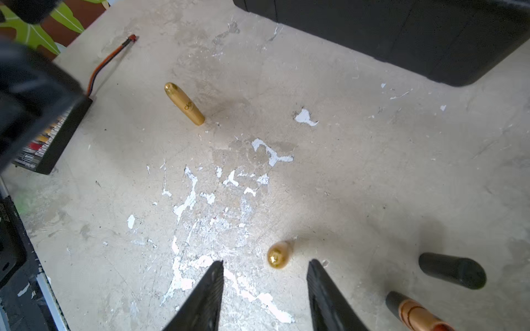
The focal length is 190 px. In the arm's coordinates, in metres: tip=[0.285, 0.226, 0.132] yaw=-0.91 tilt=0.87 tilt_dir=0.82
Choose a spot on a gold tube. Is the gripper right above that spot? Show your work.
Gold tube: pixel (277, 255)
Going straight down, the gripper lands at: (276, 263)
Offset right in the picture: about 0.000 m
Offset up in the picture: about 0.005 m
Picture right, in the arm's axes = (cos(yaw), sin(yaw)) = (cos(-0.91), sin(-0.91)) = (0.614, -0.790)
Picture up, in the arm's axes = (-sin(yaw), cos(yaw)) = (0.790, 0.614)
Move = offset right * picture right + offset up * picture up = 0.000 * (0.614, -0.790) + 0.005 * (0.790, 0.614) = (0.004, 0.003) m
Target = tip + move = (0.285, 0.226) + (0.004, 0.003) = (0.289, 0.229) m
Length of the move = sqrt(0.004^2 + 0.003^2) = 0.005 m
Lined up (within 0.02 m)? 0.005 < 0.02, so yes
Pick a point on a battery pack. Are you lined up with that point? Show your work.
Battery pack: pixel (54, 137)
Going straight down, the gripper lands at: (276, 263)
Offset right in the picture: about -0.381 m
Offset up in the picture: about 0.165 m
Picture right, in the arm's axes = (cos(yaw), sin(yaw)) = (cos(-0.91), sin(-0.91)) = (0.614, -0.790)
Picture up, in the arm's axes = (-sin(yaw), cos(yaw)) = (0.790, 0.614)
Move = offset right * picture right + offset up * picture up = -0.381 * (0.614, -0.790) + 0.165 * (0.790, 0.614) = (-0.104, 0.402) m
Target = tip + move = (0.285, 0.226) + (-0.104, 0.402) = (0.181, 0.628) m
Length of the move = sqrt((-0.104)^2 + 0.402^2) = 0.415 m
Lined up (within 0.02 m)? 0.415 >= 0.02, so no
